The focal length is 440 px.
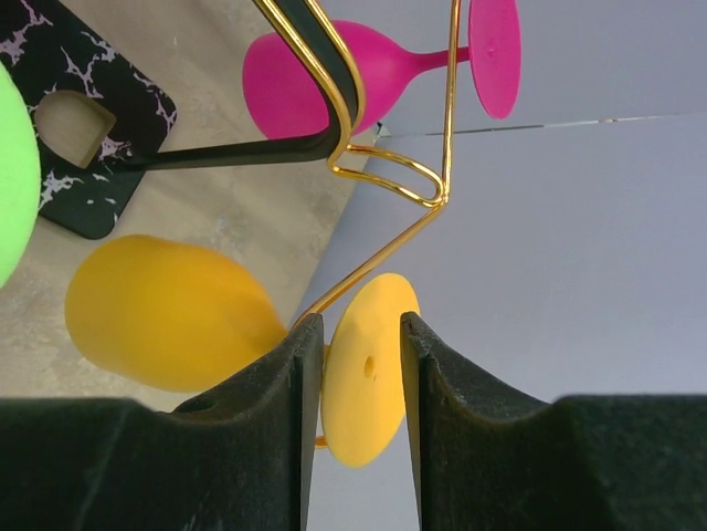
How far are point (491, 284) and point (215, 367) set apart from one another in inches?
14.09

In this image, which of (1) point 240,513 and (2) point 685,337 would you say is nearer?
(1) point 240,513

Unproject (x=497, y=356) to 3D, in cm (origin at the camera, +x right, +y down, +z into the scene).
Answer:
(14.0, 8.7, 44.2)

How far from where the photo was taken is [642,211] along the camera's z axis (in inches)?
17.41

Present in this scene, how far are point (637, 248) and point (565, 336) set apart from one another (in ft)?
0.380

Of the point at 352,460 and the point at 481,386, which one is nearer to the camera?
the point at 481,386

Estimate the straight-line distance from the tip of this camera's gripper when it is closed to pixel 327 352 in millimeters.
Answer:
16

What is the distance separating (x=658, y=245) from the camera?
1.374 feet

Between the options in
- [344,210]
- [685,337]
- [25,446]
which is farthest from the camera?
[344,210]

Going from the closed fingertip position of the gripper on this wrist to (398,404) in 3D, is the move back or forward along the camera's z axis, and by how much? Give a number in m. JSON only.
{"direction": "forward", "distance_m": 0.033}

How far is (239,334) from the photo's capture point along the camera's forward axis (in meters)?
0.198

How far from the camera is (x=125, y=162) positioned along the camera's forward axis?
0.346 metres

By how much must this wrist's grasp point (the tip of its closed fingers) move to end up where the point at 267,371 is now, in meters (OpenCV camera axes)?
(-0.019, 0.006, -0.057)

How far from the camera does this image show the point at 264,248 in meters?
0.501

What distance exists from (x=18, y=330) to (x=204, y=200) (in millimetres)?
189

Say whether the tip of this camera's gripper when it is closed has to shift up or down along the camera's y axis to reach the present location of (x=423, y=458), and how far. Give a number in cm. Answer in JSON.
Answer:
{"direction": "down", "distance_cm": 2.1}

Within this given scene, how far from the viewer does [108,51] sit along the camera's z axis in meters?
0.329

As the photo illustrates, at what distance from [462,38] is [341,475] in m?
0.498

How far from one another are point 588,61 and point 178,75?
0.417 m

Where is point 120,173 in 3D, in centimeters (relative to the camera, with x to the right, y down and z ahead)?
(-19.4, -7.9, 34.7)

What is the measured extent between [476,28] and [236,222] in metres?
0.325

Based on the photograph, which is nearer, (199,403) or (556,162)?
(199,403)

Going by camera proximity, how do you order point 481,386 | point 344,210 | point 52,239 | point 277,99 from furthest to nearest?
1. point 344,210
2. point 52,239
3. point 277,99
4. point 481,386

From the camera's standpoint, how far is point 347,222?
634 mm

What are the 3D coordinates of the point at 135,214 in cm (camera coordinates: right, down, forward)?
(-19.9, -5.0, 37.9)

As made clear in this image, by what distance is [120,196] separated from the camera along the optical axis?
1.147ft

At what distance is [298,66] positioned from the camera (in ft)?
0.890
